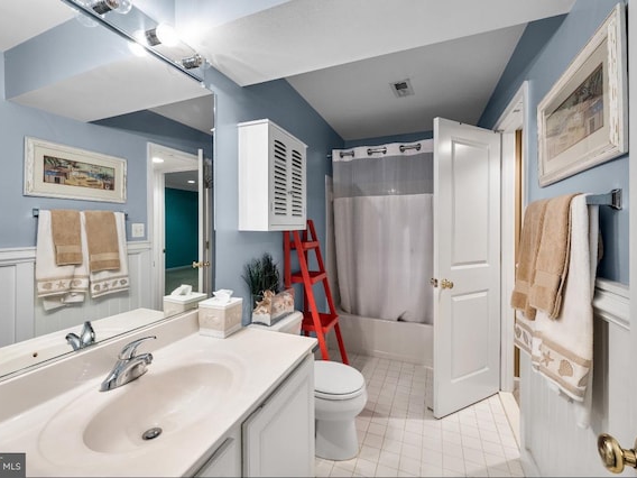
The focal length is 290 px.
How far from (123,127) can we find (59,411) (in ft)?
2.94

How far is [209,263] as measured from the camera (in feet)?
4.67

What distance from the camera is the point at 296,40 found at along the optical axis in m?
1.22

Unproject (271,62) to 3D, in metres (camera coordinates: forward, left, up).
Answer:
(1.37, 0.22, 0.83)

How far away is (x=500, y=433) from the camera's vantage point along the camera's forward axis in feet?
5.94

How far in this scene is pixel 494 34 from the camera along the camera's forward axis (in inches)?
62.1

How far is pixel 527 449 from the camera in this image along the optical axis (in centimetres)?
152

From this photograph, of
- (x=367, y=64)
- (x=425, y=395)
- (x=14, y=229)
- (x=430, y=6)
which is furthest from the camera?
(x=425, y=395)

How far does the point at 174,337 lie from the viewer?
121cm

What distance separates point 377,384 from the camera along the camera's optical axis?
2.36 m

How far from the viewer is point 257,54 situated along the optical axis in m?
1.31

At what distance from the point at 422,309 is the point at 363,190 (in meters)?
1.22

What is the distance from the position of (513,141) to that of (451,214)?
765 millimetres

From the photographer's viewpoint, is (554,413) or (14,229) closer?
(14,229)

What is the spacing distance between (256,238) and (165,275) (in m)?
0.66

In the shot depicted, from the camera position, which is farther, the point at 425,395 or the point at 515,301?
the point at 425,395

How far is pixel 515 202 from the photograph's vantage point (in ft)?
7.16

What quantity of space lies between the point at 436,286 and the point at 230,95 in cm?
166

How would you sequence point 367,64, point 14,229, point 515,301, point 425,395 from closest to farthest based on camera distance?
point 14,229
point 515,301
point 367,64
point 425,395

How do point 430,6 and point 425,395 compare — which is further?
point 425,395

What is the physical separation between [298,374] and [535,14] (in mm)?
1585

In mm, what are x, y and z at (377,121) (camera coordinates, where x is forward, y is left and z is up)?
(2822, -552, 1114)

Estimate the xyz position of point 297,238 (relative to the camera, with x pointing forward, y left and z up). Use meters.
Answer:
(2.10, 0.15, 0.00)
